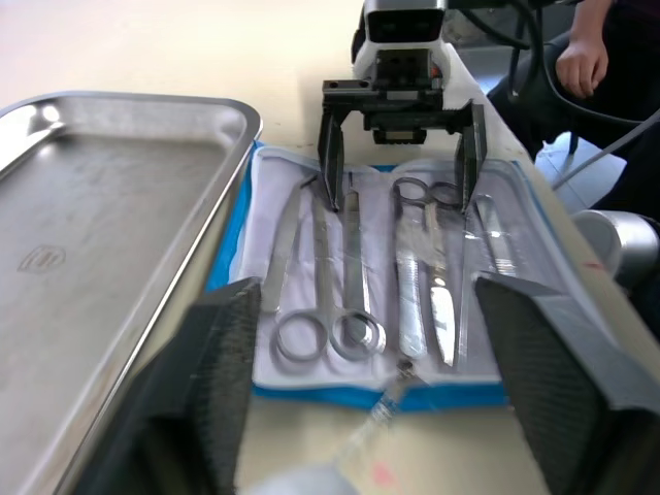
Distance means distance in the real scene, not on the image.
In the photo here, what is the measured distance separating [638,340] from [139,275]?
0.240m

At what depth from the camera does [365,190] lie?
24.1cm

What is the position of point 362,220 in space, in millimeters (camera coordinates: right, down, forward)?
(18, -15, 224)

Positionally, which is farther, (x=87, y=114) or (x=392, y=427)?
(x=87, y=114)

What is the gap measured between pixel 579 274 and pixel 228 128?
0.240m

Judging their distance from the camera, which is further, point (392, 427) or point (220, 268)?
point (220, 268)

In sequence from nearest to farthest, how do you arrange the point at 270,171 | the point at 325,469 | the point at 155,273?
the point at 325,469 < the point at 155,273 < the point at 270,171

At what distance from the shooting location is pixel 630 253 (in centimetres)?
35.5

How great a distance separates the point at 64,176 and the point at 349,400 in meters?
0.260

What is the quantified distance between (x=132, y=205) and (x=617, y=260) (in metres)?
0.396

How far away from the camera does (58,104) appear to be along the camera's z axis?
12.56 inches

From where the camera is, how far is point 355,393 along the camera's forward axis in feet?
0.518

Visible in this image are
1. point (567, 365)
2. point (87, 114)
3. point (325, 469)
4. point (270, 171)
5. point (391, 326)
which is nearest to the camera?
point (567, 365)

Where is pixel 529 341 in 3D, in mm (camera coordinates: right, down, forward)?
(37, 17, 74)

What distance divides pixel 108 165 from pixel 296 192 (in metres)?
0.151

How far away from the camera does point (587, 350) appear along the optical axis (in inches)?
2.46

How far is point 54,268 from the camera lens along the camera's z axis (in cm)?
22.6

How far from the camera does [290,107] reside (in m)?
0.321

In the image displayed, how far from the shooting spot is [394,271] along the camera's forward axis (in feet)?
0.658

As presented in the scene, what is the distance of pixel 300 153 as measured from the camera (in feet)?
0.908

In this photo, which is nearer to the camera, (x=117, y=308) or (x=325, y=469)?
(x=325, y=469)

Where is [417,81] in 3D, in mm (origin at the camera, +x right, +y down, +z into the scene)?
(52, -99, 241)

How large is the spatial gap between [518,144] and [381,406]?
0.212 metres
